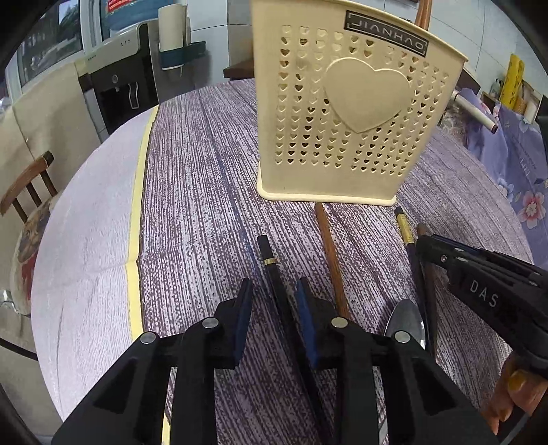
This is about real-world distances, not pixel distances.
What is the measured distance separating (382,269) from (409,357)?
95mm

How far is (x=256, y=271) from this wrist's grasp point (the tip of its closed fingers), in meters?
0.015

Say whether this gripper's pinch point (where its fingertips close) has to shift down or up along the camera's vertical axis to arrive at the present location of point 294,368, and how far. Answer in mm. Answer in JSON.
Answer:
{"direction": "down", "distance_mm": 43}

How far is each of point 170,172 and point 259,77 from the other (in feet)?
0.471

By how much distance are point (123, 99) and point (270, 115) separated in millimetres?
772

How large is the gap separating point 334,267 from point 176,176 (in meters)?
0.169

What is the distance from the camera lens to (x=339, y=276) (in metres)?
0.132

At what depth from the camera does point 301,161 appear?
0.482 feet

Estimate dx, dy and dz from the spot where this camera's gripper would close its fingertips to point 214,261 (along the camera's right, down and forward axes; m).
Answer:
(-0.041, -0.013, 0.008)

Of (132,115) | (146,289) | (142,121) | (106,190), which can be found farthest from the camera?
(132,115)

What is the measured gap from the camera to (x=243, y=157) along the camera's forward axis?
8.21 inches

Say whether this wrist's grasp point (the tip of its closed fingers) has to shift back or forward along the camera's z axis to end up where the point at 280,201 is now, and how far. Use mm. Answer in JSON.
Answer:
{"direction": "forward", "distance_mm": 43}

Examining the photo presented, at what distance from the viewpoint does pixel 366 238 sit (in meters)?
0.154

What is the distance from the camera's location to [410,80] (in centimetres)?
8.2

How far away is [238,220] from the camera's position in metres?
0.160

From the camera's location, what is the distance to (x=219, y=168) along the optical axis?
0.197 meters

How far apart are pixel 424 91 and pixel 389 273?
0.426 feet

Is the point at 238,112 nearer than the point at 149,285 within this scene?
No

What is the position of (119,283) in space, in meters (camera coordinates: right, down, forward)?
(-0.116, 0.040, 0.122)

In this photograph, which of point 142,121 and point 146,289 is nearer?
point 146,289

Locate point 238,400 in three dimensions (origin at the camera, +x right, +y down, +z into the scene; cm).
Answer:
(-2.0, 9.5, 8.7)

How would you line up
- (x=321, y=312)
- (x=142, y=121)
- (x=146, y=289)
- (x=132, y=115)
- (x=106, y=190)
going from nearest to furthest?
(x=321, y=312) → (x=146, y=289) → (x=106, y=190) → (x=142, y=121) → (x=132, y=115)

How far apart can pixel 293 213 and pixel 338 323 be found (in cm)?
10.5

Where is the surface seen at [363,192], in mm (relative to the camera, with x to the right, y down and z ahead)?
(77, -32, 168)

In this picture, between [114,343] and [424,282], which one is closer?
[114,343]

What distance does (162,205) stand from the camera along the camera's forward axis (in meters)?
0.167

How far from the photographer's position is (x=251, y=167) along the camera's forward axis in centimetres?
20.0
